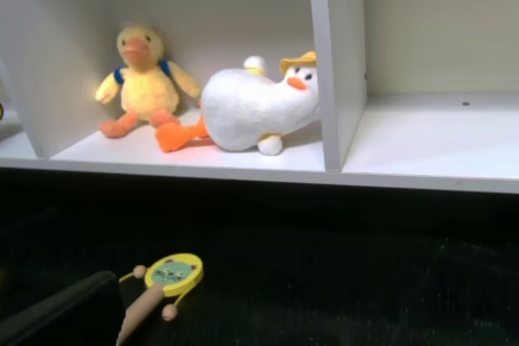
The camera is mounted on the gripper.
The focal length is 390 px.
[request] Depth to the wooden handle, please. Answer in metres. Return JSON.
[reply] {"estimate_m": 0.315}
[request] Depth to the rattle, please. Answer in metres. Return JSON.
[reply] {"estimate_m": 0.337}
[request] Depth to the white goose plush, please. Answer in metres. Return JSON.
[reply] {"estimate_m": 0.343}
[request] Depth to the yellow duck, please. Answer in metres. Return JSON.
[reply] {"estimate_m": 0.449}
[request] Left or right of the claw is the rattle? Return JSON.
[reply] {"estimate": "left"}
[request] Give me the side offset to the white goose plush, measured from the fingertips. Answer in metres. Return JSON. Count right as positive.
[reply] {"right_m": -0.048}
